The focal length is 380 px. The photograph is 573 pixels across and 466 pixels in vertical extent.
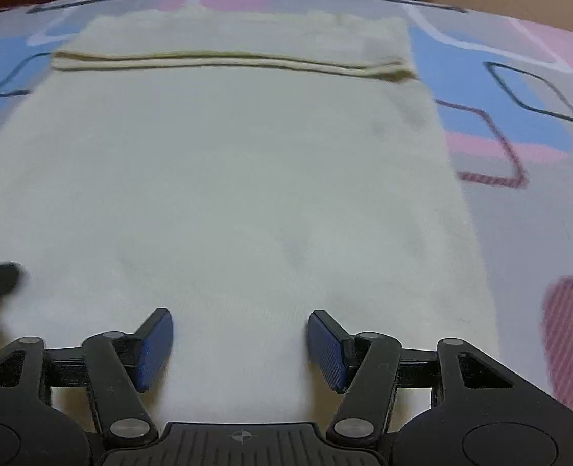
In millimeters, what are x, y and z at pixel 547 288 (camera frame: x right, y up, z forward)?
(151, -32, 180)

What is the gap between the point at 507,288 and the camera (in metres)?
0.179

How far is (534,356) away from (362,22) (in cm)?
40.6

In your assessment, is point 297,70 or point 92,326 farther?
point 297,70

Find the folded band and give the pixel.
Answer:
(232, 49)

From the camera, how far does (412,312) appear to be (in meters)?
0.166

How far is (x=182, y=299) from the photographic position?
165mm

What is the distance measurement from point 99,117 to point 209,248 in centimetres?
16.7

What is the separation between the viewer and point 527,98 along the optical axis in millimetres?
335

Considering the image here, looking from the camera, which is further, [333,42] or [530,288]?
[333,42]

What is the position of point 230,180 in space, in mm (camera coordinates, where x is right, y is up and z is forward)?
(-32, 31, 219)

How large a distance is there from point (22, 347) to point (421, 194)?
211 millimetres

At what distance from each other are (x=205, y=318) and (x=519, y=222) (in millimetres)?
198

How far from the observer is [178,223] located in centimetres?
19.6

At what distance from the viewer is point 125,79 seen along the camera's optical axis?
0.307 m

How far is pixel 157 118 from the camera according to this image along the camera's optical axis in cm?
26.3

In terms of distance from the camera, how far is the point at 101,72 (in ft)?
1.050

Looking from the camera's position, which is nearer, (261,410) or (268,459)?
(268,459)
